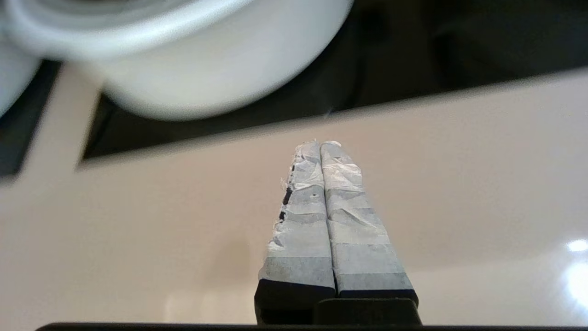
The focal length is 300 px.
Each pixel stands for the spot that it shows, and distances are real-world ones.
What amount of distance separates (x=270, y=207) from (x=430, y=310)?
0.144 metres

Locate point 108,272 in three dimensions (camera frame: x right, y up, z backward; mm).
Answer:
(-167, -96, -266)

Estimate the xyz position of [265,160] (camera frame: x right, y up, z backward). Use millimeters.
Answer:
(-27, 5, -285)

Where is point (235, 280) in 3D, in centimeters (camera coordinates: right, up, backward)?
(-4.8, -9.3, -24.0)

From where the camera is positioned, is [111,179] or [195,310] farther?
[111,179]

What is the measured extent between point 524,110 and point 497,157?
0.175ft

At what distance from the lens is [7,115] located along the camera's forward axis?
39.4 cm

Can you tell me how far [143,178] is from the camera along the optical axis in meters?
0.306

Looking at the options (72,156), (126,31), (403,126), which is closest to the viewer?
(126,31)

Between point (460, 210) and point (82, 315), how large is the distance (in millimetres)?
324

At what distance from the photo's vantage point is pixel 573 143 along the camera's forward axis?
0.767ft

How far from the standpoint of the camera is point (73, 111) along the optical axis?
37.4cm

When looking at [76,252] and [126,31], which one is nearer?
[126,31]

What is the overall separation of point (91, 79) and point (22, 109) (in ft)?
0.322

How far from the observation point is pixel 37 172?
0.340 m

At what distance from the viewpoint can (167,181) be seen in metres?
0.298

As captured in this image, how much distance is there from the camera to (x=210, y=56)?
0.264 meters

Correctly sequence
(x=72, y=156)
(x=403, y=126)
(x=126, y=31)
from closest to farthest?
(x=126, y=31), (x=403, y=126), (x=72, y=156)

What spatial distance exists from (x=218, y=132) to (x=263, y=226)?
0.116 meters

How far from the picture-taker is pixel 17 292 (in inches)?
10.84

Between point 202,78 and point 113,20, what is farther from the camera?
point 202,78

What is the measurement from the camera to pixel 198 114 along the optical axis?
32.6 centimetres

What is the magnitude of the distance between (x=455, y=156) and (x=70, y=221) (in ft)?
1.218
